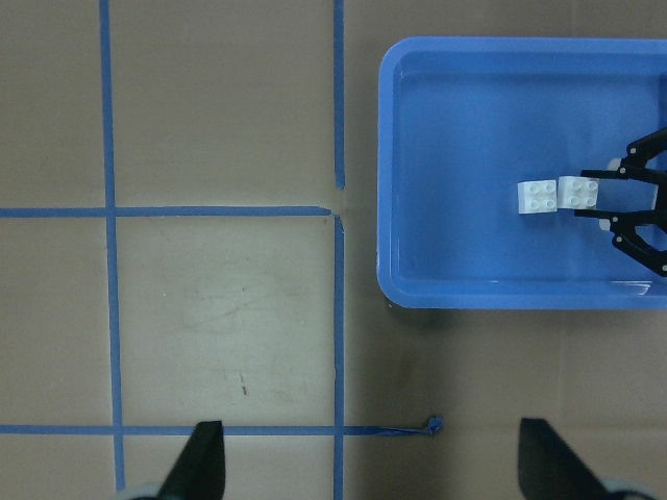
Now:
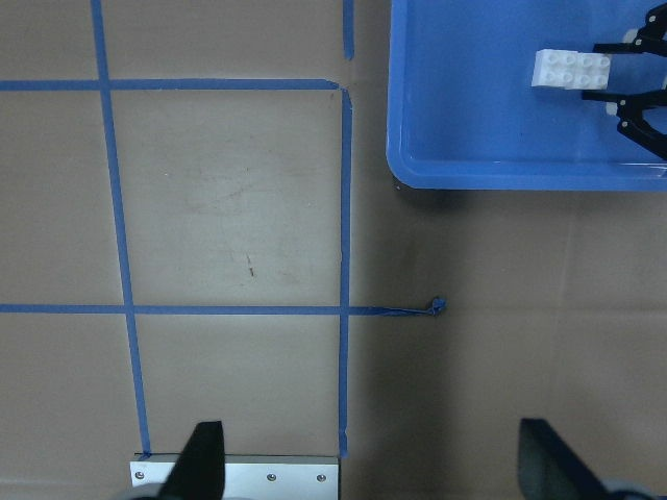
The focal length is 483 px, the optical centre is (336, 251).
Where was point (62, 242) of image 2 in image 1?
[56, 361]
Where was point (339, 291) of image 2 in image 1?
[333, 410]
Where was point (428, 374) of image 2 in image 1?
[427, 499]
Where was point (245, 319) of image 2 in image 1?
[236, 440]
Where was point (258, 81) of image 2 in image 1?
[256, 208]
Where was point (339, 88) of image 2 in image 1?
[331, 214]
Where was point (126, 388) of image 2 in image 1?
out of view
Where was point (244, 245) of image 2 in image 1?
[238, 363]
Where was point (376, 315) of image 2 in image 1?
[372, 435]
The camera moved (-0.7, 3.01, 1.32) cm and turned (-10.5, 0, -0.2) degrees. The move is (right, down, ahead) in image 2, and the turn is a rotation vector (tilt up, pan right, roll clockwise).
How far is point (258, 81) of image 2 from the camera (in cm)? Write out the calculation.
Match in image 1: (256, 208)
Lens distortion: small
Corrected for the turn = (256, 208) rotated by (10.5, 0, 0.2) degrees = (254, 116)
Disparity in y = 116 - 81 = 35 px
Pixels from centre = 116 - 251 = -135 px
Depth = (focal length * move down - pixels from centre * move ahead) / disparity = (483 * 3.01 - (-135) * 1.32) / 35 = (1453.83 - (-178.2)) / 35 = 1632.03 / 35 = 46.6 cm
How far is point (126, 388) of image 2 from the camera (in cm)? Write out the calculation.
Match in image 1: out of view, so can't triangulate
Estimated depth ≈ 56.5 cm
